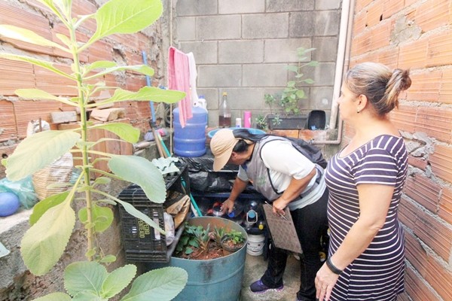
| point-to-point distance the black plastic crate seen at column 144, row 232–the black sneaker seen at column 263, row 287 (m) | 1.0 |
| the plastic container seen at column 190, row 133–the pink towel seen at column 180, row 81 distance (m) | 0.6 |
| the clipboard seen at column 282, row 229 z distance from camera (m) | 1.9 |
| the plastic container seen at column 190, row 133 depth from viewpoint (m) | 2.5 |
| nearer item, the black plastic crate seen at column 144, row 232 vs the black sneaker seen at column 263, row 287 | black plastic crate |
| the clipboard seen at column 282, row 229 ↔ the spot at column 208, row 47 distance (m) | 1.9 |
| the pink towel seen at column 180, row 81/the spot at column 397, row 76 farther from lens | pink towel seen at column 180, row 81 |
